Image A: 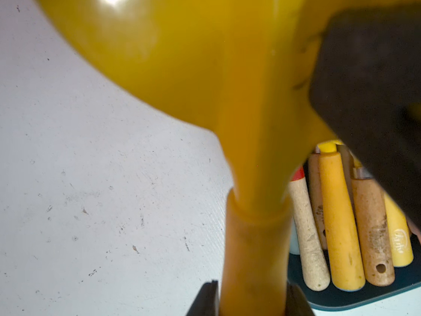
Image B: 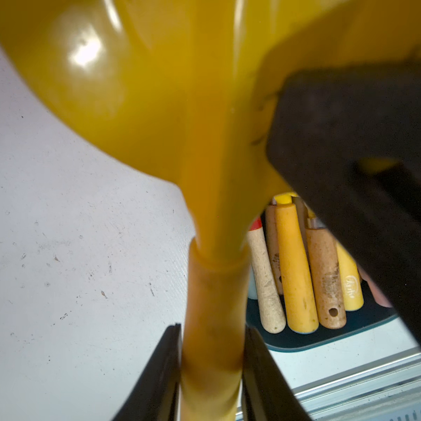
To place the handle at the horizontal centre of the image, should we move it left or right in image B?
left
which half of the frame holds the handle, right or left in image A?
right
